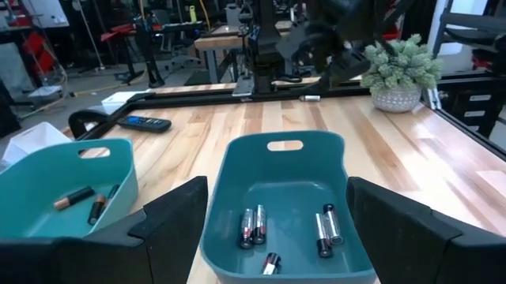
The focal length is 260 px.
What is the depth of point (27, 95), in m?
3.577
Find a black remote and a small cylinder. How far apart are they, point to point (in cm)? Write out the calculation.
Black remote: pixel (150, 125), depth ≈ 56.3 cm
Small cylinder: pixel (336, 239), depth ≈ 26.7 cm
Offset across the image ≈ 34.6 cm
Depth offset = 56.3 - 26.7 = 29.6 cm
Straight-line distance = √(offset across the image² + depth offset²) = √(34.6² + 29.6²) = 45.5 cm
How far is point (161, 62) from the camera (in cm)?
454.3
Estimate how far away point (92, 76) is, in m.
4.479
